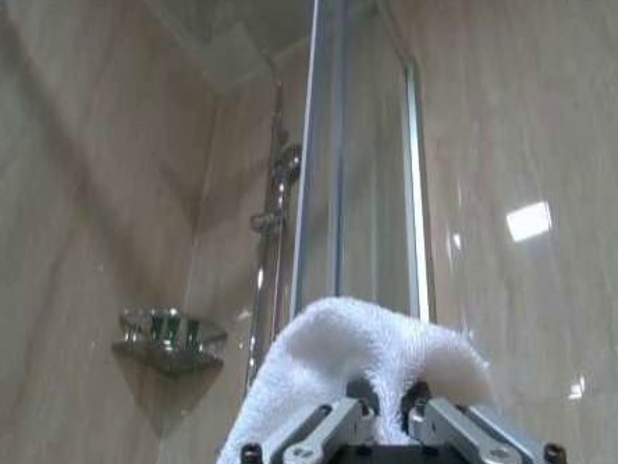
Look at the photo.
Q: Estimate how far from the lens the towel near (x=330, y=364) is. Measure in cm. Round it.
A: It's about 21cm away.
Q: Tell me the distance from the viewpoint to the surface at (x=260, y=70). Measure in cm. Round it.
A: Close to 183cm.
Q: What margin of depth does the surface at (x=270, y=114) have over the surface at (x=454, y=435)? Measure in cm. Round it.
A: Estimated 154cm.
